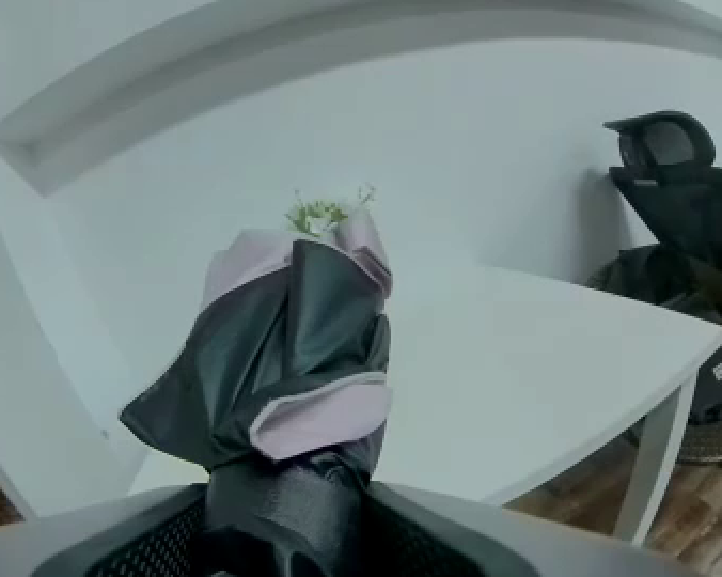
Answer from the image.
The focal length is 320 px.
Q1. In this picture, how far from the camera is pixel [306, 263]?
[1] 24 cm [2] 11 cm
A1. 2

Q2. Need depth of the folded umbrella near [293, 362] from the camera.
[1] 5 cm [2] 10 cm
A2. 2

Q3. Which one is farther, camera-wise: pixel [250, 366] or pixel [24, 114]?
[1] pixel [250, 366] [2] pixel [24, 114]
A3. 2

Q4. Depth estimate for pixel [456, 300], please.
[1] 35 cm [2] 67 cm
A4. 2

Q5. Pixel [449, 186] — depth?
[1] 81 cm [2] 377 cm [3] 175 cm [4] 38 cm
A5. 1

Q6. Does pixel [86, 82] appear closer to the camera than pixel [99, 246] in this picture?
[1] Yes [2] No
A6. 1

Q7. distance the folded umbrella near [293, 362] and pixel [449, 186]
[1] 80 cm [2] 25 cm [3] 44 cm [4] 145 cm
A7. 1

